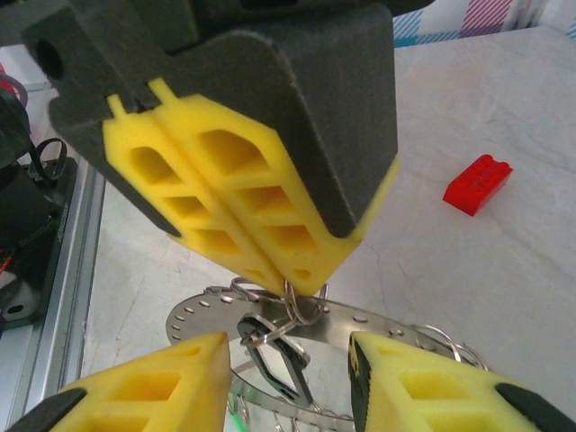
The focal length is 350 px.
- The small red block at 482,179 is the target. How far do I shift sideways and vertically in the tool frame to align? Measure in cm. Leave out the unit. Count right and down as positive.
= (+17.9, +3.9)
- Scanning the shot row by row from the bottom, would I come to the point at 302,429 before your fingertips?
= yes
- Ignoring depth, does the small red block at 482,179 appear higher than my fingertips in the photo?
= yes
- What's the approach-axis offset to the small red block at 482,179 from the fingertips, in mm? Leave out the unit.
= 237
